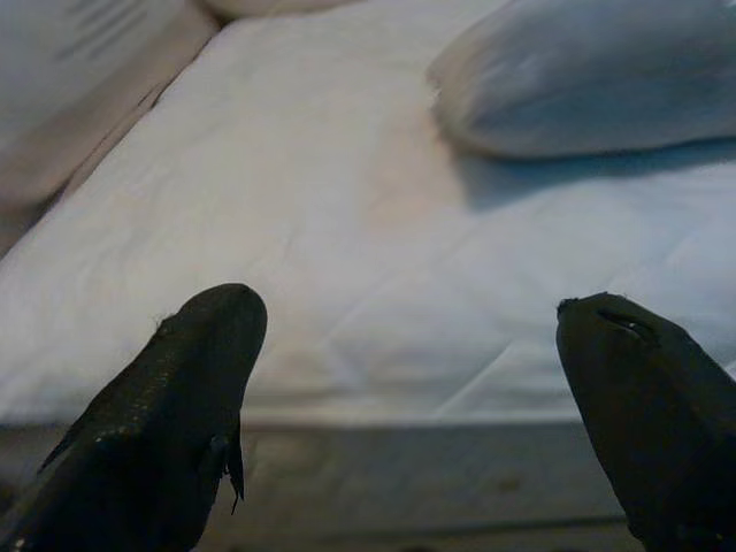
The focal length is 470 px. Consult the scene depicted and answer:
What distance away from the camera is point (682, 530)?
65 millimetres

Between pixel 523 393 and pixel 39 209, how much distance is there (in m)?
0.597

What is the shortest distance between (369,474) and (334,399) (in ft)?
0.334

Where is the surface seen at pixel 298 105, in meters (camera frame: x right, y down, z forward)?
(-0.112, -0.264, 0.715)

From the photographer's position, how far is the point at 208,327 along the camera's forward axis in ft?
0.262

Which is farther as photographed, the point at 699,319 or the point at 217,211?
the point at 217,211

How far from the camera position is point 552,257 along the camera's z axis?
1.316ft

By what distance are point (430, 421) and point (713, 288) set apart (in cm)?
24.5

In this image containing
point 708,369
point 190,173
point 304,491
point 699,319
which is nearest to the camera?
point 708,369

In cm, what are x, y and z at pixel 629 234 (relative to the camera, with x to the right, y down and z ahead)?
(22.4, -3.9, 40.7)

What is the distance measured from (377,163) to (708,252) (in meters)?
0.333

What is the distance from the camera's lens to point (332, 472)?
419mm

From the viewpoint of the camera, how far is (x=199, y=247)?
0.452 meters

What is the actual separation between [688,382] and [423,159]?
49.7cm

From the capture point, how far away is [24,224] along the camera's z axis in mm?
554

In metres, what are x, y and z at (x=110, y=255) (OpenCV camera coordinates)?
(-0.257, -0.022, 0.460)

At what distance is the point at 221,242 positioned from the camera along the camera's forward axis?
45.6cm

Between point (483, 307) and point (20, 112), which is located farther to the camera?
point (20, 112)

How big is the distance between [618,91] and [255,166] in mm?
392

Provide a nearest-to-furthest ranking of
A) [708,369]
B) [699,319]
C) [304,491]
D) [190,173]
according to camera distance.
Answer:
1. [708,369]
2. [699,319]
3. [304,491]
4. [190,173]

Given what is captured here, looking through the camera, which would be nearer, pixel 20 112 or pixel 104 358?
pixel 104 358

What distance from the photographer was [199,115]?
0.734 meters

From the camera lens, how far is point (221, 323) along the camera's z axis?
8.5 cm
